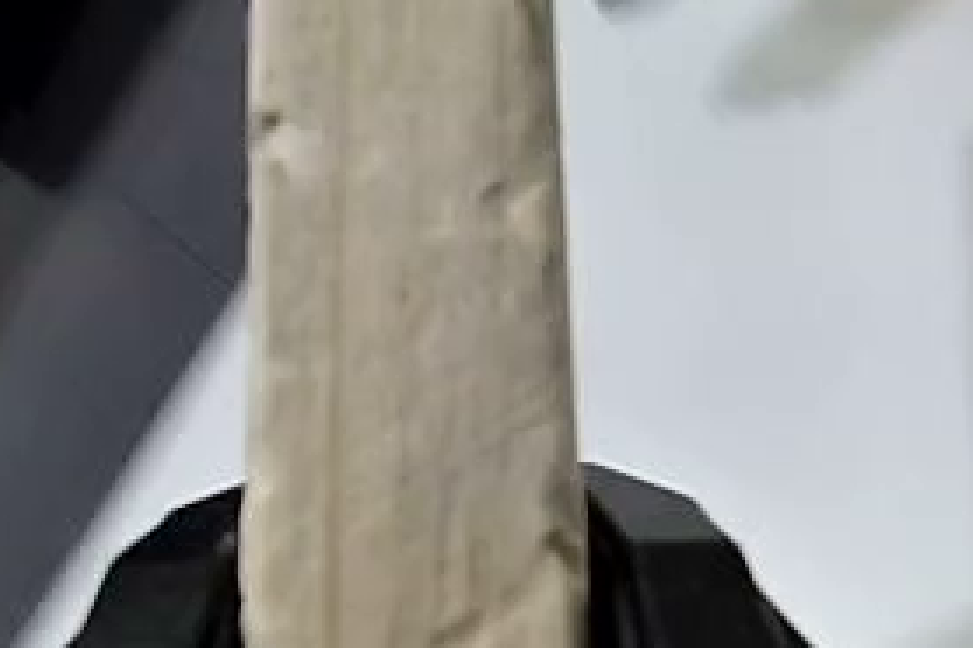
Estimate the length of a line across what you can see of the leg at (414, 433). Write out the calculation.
Physical size ≈ 2.1 cm
Opposite edges: (250, 436), (576, 431)
Size in the image = √((576 - 250)² + (436 - 431)²) = 326 px
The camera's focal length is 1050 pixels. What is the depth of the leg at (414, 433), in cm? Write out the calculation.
Distance from the camera = focal length × physical size / size in the image = 1050 × 2.1 / 326 = 6.8 cm
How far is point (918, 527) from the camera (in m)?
0.217
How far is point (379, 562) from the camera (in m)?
0.068
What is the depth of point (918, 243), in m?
0.253
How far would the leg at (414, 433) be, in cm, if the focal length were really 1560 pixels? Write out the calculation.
Distance from the camera = focal length × physical size / size in the image = 1560 × 2.1 / 326 = 10.0 cm
